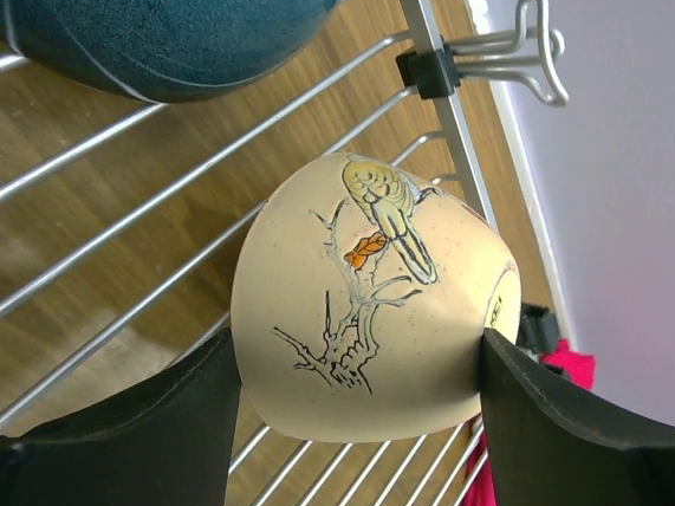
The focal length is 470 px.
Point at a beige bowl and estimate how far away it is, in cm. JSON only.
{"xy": [371, 281], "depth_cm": 12.6}
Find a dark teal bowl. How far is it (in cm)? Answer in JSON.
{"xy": [148, 45], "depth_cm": 10.5}
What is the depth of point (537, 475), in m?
0.089
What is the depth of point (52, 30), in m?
0.103
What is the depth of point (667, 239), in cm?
39.7
